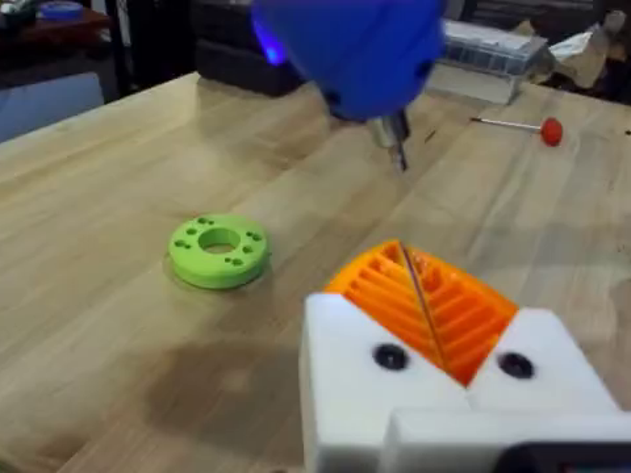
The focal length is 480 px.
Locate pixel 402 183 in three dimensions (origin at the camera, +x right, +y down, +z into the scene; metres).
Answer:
(0.102, -0.063, 0.573)

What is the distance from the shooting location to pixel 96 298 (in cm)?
38.0

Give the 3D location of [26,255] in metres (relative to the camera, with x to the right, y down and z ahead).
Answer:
(-0.259, 0.017, 0.413)

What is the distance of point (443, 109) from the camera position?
30.09 inches

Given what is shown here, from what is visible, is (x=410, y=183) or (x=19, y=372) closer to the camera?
(x=19, y=372)

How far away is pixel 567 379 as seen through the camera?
0.114m

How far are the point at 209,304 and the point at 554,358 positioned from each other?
0.306 m

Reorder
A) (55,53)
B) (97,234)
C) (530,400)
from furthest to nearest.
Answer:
(55,53)
(97,234)
(530,400)

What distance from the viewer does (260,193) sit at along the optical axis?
528 millimetres

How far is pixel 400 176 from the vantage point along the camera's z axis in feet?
1.917

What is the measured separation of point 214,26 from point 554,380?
2.461 feet

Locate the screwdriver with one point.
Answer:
[356,53]

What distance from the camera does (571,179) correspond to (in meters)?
0.613

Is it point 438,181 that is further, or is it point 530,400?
point 438,181

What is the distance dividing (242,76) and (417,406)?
72.9 cm

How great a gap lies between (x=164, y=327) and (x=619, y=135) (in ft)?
2.319

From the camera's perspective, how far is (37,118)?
1.372m

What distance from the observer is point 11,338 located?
1.117 ft
